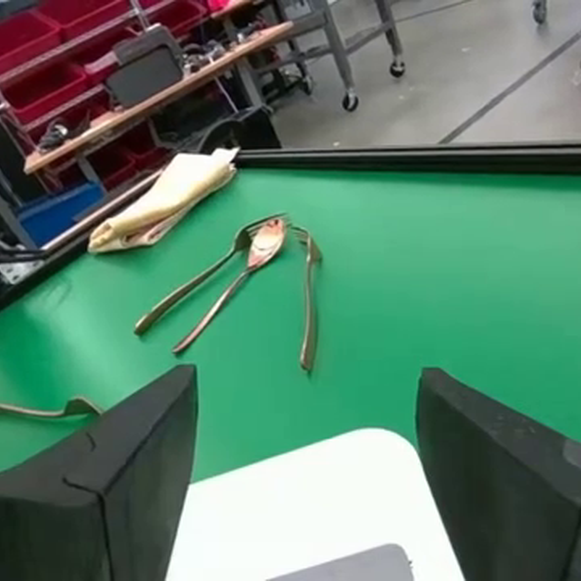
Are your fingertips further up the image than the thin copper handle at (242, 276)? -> no
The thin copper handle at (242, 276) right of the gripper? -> no
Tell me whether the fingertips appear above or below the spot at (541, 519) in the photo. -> above
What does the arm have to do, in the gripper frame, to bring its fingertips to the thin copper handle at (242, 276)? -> left: 2.4 cm / down: 9.0 cm / forward: 33.4 cm
